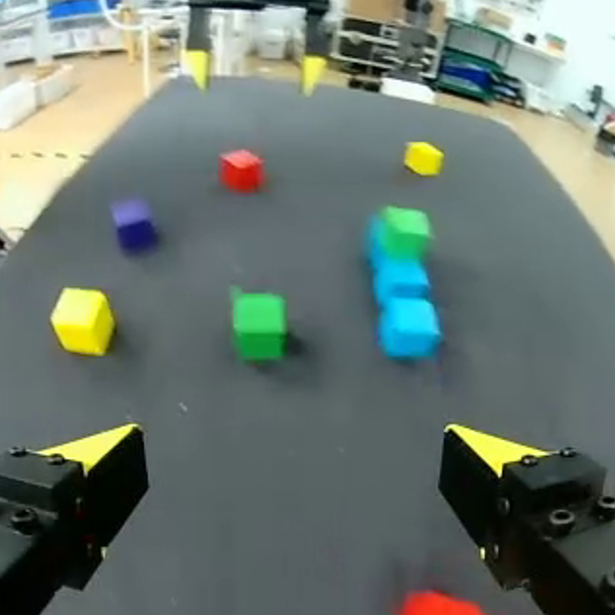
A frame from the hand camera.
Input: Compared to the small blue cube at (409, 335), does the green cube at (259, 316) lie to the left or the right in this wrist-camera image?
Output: left
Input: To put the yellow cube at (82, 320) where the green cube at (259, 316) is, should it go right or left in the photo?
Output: right
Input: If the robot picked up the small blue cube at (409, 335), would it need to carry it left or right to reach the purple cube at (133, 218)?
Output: left
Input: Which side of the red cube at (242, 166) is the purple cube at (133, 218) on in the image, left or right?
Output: left
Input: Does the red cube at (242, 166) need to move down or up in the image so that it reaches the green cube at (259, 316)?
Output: down
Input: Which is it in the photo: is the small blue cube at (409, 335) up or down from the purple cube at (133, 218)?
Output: down
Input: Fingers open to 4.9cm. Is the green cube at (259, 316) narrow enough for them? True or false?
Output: True.
